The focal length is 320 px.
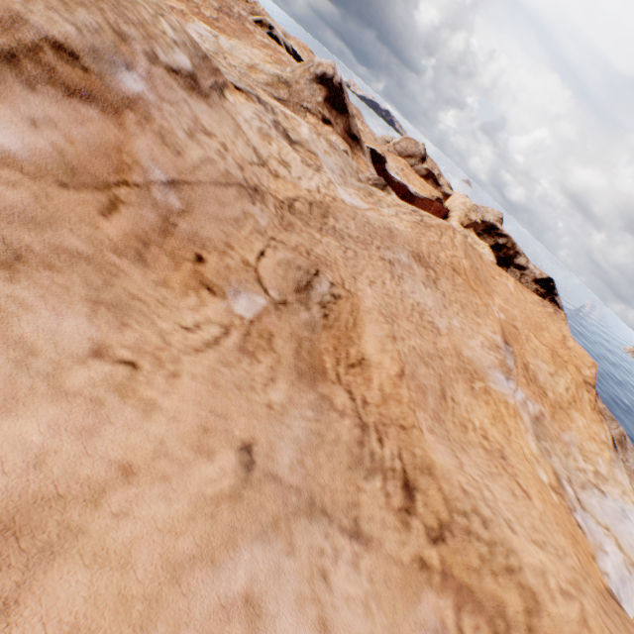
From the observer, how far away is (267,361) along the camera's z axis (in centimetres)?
434

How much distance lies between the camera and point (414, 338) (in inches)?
268

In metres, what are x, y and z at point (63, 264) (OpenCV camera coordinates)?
(-2.16, -0.45, 2.71)

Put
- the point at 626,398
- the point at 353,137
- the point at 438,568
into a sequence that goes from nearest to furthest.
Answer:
the point at 438,568
the point at 353,137
the point at 626,398

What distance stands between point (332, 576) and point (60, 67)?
6097 millimetres

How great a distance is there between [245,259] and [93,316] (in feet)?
8.90

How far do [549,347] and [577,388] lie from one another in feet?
4.62

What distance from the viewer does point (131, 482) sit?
205cm

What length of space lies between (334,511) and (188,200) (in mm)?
4567

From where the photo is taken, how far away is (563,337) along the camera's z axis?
10.6 metres

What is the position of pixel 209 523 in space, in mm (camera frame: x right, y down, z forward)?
(-777, 1494, 2293)

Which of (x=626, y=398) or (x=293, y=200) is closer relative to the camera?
(x=293, y=200)

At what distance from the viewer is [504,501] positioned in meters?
4.67

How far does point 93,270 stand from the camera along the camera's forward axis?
296 cm

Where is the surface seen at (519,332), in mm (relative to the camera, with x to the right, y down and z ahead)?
(5941, 450, 9297)

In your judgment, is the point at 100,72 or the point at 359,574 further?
the point at 100,72

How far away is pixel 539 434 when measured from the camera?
714cm

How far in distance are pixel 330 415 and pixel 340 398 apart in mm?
413

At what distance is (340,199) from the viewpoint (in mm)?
8539

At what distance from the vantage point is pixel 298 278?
5.80m

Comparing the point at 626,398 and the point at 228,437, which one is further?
the point at 626,398

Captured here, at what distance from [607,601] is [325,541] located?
4391mm

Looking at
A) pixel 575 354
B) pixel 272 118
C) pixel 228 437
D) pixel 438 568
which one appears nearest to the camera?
pixel 228 437
